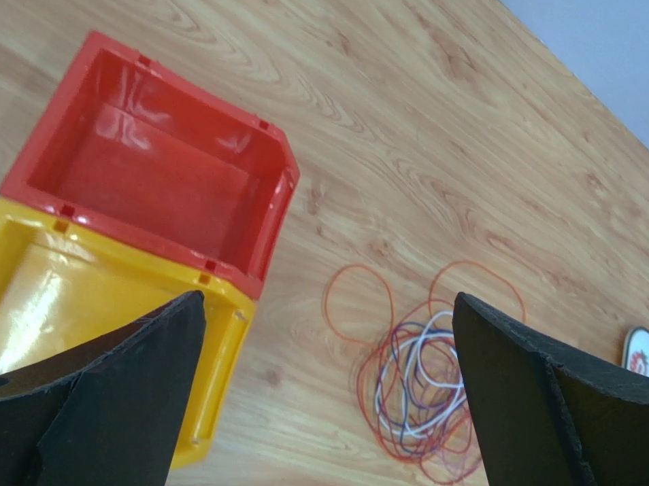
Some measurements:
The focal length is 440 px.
If air were blown at the red plastic bin at <150, 162> from the outside inward toward the photo's middle, which way would the red plastic bin at <150, 162> be pushed, left or right?
A) right
B) left
A
If the robot grabbed at the view's centre and missed the red plastic bin at <150, 162>, on which side of the red plastic bin at <150, 162> did that attempt land, right or left?
A) right
B) left
A
If the photo were flipped vertically, which side would the glossy yellow bin at <54, 285> be on, right or left?
A) left
B) right
A
